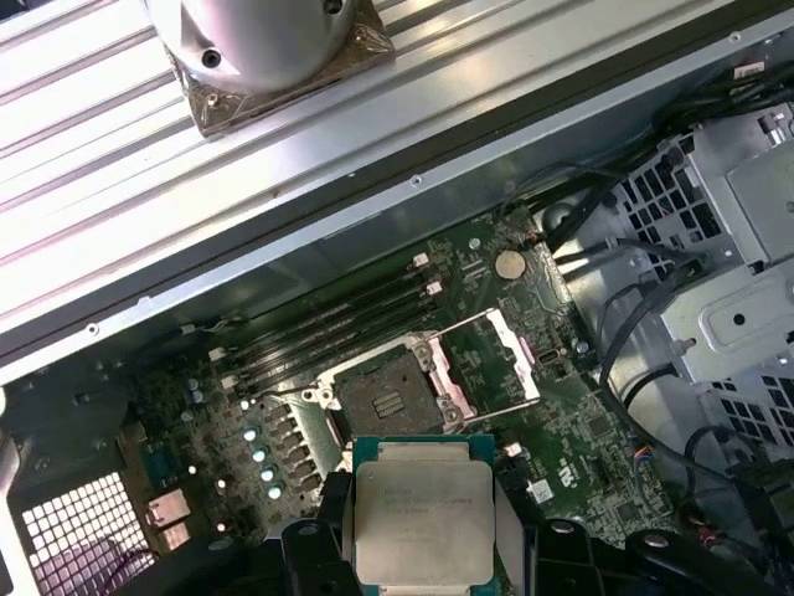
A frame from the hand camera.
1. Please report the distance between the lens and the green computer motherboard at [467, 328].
333 millimeters
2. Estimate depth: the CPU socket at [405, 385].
328 millimeters
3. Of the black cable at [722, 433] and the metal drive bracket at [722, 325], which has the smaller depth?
the metal drive bracket
